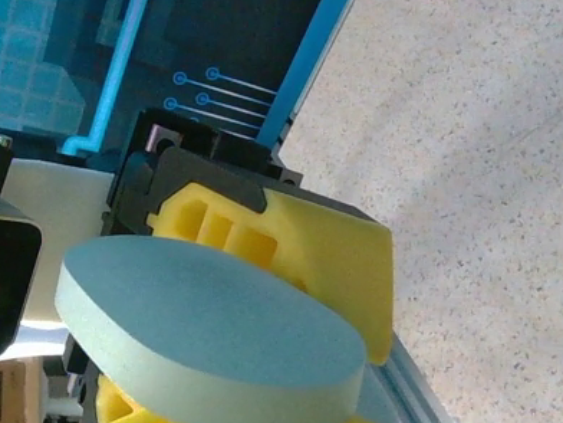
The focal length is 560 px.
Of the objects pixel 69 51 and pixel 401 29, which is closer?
pixel 401 29

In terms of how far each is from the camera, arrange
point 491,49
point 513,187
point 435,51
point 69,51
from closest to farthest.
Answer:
1. point 513,187
2. point 491,49
3. point 435,51
4. point 69,51

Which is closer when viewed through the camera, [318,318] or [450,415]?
[318,318]

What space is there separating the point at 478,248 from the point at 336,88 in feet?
0.895

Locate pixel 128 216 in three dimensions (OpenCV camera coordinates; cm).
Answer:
(-4.3, 0.1, 15.5)

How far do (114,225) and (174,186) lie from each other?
3.2 cm

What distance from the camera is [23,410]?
188.8 centimetres

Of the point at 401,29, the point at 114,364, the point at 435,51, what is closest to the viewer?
the point at 114,364

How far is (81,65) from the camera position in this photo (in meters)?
0.662

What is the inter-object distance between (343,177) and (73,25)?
35.7cm

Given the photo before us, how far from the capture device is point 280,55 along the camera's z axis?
744mm

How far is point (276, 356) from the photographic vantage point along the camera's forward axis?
0.242ft

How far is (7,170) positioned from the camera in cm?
14.4

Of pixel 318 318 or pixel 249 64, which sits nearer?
pixel 318 318

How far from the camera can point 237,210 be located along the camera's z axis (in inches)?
4.94

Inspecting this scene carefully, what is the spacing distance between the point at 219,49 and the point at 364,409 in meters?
0.668

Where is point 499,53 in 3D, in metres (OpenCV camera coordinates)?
(0.168, -0.122, 0.453)

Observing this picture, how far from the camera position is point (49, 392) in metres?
2.082

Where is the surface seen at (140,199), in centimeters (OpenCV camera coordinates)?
(-3.8, -0.3, 15.0)

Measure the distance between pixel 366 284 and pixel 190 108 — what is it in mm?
657

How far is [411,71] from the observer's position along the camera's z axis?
537 millimetres

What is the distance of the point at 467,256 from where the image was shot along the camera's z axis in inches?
17.48

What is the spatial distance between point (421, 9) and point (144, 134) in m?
0.438
